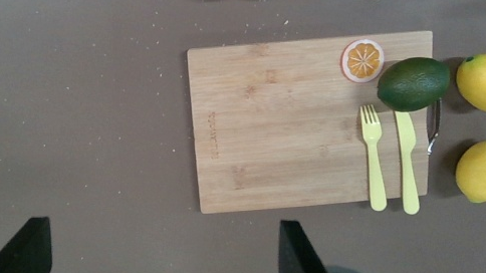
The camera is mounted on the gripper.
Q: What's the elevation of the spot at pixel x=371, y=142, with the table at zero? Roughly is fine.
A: It's 20 millimetres up.
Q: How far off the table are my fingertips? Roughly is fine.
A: The tips are 382 millimetres up.
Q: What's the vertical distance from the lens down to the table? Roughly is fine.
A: It's 533 millimetres up.
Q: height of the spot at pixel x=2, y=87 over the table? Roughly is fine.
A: Its height is 0 millimetres.
